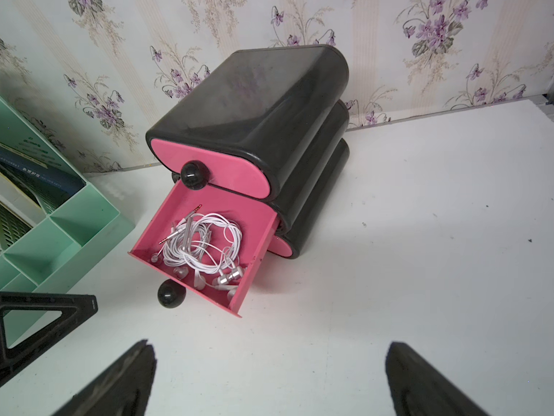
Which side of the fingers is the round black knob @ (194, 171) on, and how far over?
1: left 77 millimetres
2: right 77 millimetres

1

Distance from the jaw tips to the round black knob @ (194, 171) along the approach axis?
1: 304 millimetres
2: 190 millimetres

2

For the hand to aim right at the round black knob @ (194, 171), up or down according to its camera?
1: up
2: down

1

